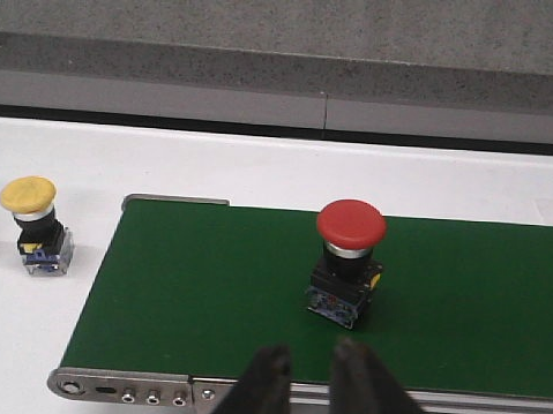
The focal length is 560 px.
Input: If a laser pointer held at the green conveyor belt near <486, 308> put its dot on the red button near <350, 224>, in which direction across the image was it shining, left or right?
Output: left
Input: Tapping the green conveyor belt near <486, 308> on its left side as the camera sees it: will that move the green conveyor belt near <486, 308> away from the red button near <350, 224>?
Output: yes
